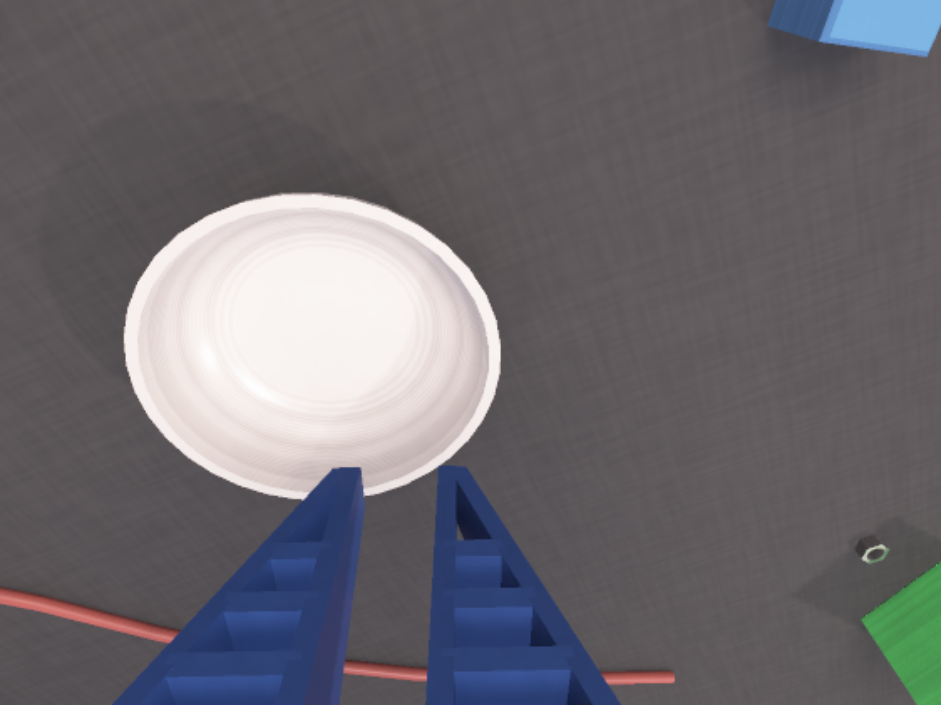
the nut lateral offset from the jaws: Right: 0.167 metres.
the point at (667, 143) relative to gripper: Right: 0.063 metres / up: 0.030 metres / forward: 0.092 metres.
the bowl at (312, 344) lateral position vs fingertips: Left: 0.032 metres.
L/R of the point at (483, 268) w.r.t. gripper: Right.
